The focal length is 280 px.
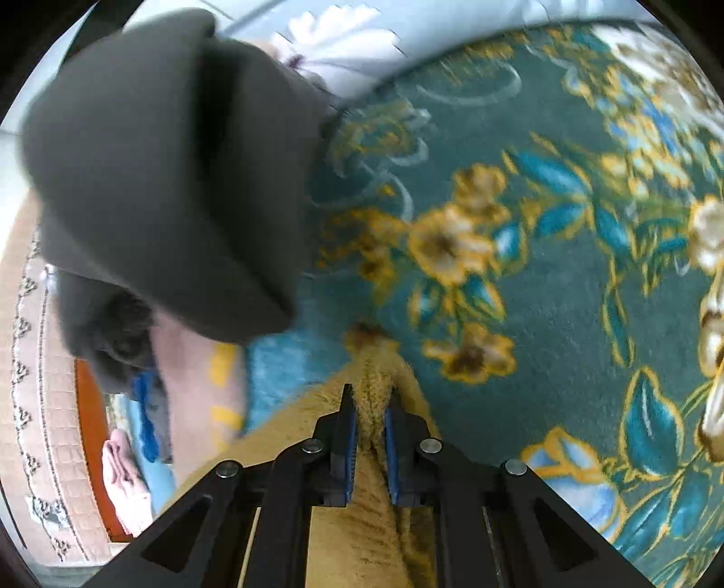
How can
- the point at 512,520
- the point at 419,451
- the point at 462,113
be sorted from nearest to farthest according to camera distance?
the point at 512,520 → the point at 419,451 → the point at 462,113

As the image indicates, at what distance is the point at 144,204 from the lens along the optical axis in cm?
4.1

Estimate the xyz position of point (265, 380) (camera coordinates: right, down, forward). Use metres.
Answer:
(-0.072, 0.050, 0.192)

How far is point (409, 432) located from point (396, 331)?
0.219 feet

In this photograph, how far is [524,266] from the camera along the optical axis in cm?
11.6

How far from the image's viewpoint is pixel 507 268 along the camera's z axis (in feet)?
0.395

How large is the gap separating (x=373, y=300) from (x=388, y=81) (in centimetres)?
18.9

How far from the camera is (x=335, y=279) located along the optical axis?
0.563ft

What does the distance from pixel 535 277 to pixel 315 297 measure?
13.0cm

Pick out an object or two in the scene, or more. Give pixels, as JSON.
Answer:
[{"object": "dark grey garment", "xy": [158, 172]}]

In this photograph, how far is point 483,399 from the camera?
119 millimetres

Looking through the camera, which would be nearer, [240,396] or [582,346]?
[582,346]

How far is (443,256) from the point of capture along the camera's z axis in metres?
0.138

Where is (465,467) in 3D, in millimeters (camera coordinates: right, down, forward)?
(29, 44, 67)

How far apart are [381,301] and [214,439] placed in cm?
19.4

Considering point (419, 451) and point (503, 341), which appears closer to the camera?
point (419, 451)

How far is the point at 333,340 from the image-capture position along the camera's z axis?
166 mm

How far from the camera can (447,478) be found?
0.063m
